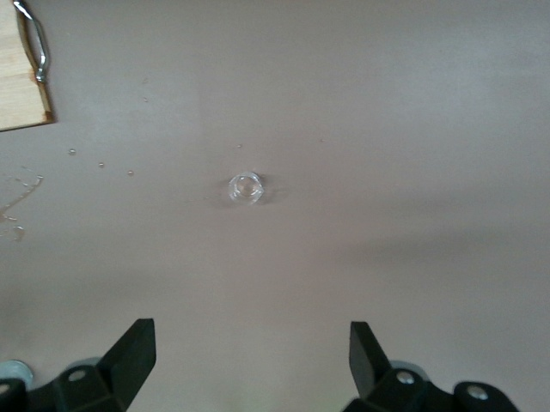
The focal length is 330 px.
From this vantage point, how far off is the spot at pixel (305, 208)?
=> about 56.3 centimeters
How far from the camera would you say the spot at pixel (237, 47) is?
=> about 51.3 centimeters
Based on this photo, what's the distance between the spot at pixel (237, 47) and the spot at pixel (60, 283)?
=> about 51.5 centimeters
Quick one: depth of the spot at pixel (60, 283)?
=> about 59.6 centimeters
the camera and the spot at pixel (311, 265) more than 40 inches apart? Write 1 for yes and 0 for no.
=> 0
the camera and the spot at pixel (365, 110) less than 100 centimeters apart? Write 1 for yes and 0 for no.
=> 1
